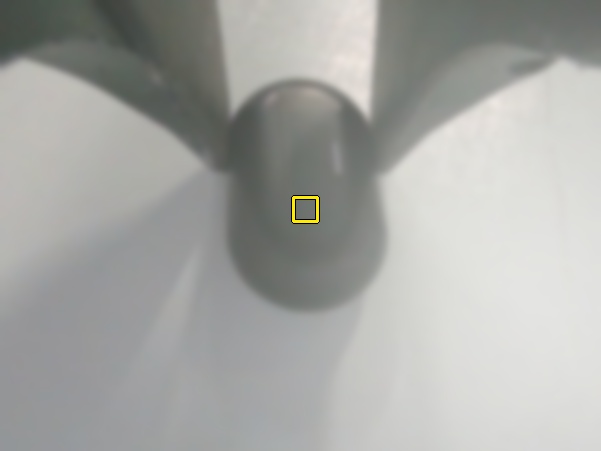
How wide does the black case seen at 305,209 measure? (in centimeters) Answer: Approximately 3.8 cm.
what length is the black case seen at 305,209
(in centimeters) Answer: Approximately 6.1 cm.
